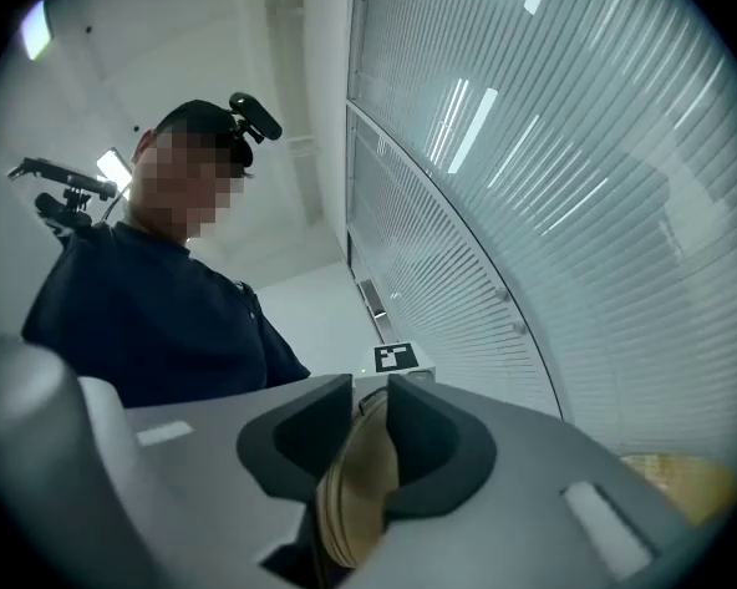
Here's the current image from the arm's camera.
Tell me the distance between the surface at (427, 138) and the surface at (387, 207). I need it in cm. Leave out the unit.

47.7

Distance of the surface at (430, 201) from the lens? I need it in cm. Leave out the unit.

60.9

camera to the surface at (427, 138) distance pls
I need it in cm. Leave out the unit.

47.6

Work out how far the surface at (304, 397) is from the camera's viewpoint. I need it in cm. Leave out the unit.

7.2

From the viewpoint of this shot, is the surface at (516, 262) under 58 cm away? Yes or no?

yes

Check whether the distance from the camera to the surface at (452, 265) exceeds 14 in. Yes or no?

yes

